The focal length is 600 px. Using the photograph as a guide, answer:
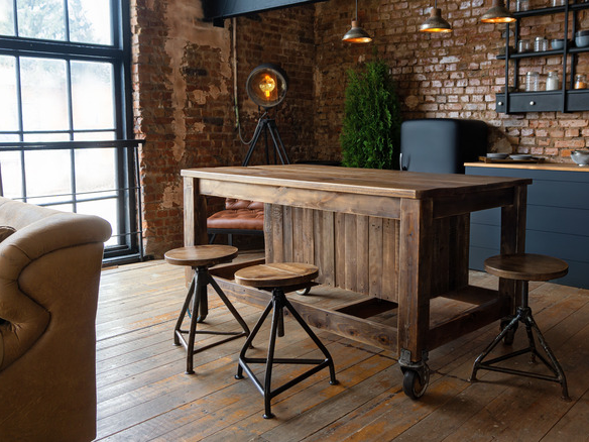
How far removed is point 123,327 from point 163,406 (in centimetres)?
115

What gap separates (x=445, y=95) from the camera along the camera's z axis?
5.78m

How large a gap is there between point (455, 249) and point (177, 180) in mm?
3169

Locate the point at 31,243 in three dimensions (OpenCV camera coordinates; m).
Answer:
(-0.83, 0.07, 1.96)

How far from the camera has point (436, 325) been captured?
281 cm

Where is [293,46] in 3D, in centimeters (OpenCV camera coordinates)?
(0, -194, 670)

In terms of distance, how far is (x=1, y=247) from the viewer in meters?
1.97

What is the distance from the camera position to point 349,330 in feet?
9.72

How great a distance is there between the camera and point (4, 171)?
15.8 ft

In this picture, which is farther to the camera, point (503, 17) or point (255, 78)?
point (255, 78)

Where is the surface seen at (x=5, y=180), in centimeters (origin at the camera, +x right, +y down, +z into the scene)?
(-224, -32, 483)

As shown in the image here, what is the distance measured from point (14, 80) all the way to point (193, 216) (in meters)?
2.08

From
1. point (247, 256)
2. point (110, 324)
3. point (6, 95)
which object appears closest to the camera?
point (110, 324)

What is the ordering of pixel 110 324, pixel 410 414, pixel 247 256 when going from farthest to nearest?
pixel 247 256, pixel 110 324, pixel 410 414

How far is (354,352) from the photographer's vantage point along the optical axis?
322 centimetres

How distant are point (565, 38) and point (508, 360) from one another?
9.85ft

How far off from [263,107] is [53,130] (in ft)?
6.58

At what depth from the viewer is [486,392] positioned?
270cm

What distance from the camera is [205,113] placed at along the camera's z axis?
19.3ft

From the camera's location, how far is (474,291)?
3.40 meters

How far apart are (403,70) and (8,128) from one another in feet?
12.0

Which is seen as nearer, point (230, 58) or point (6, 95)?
point (6, 95)

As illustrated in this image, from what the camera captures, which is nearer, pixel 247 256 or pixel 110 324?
pixel 110 324
